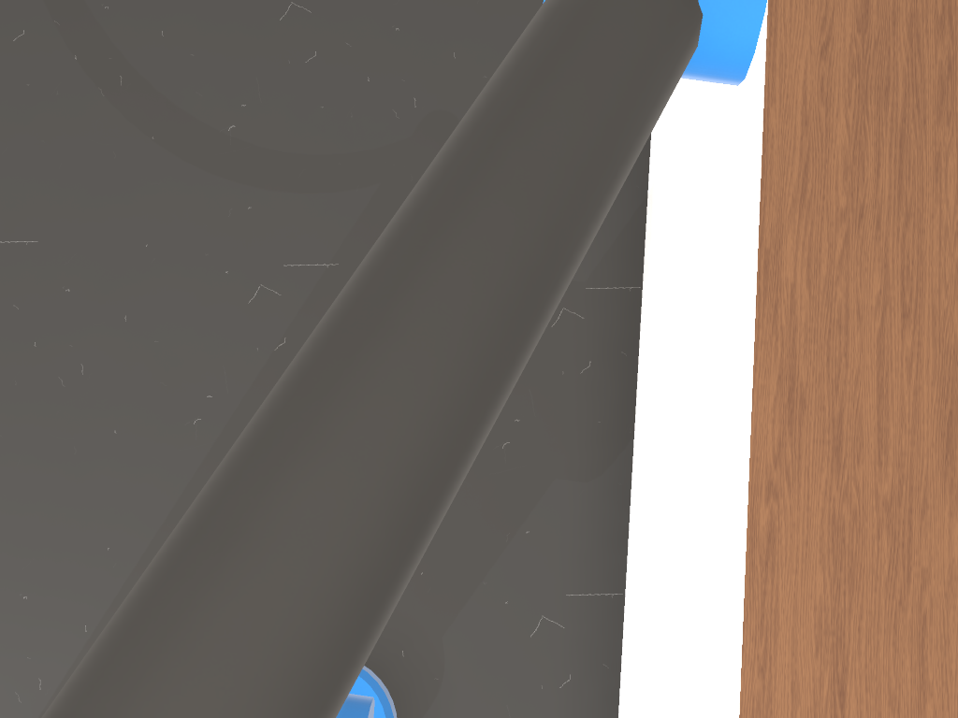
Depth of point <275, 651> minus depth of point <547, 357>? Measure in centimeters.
-55.8
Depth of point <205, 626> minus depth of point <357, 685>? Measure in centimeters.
-49.1
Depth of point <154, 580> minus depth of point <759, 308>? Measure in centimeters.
-135.0
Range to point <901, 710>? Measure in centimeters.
152.0
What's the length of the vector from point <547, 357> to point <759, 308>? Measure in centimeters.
85.5
